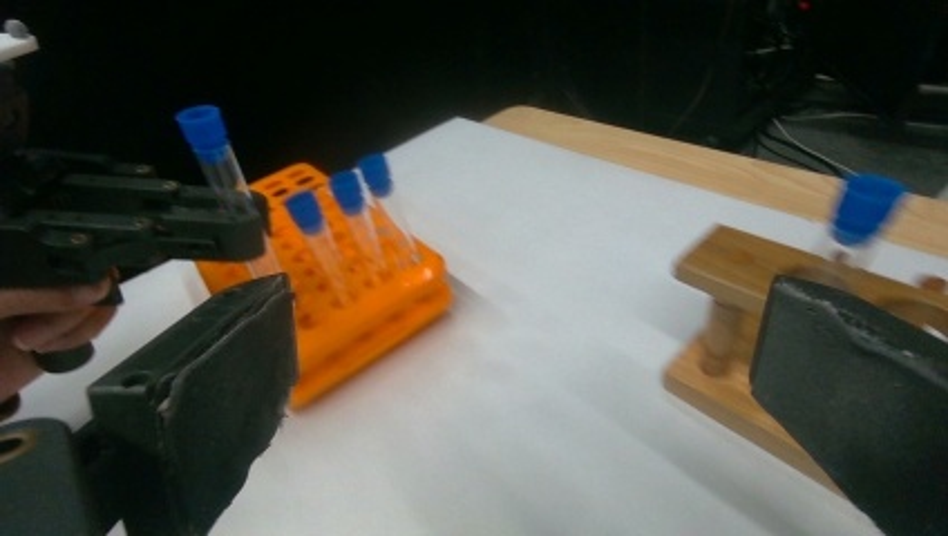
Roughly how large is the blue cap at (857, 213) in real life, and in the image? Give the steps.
Physical size ≈ 2.3 cm
Edge pixels: (840, 242), (880, 178)
Size in the image = √((880 − 840)² + (242 − 178)²) = 75 px
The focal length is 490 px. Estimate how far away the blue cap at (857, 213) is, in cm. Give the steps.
Depth = focal length × physical size ÷ size in the image = 490 × 2.3 ÷ 75 = 15.0 cm
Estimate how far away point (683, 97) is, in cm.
141.7
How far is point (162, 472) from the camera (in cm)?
5.7
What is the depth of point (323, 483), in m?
0.25
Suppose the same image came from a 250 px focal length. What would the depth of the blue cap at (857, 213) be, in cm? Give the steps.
Depth = focal length × physical size ÷ size in the image = 250 × 2.3 ÷ 75 = 7.7 cm
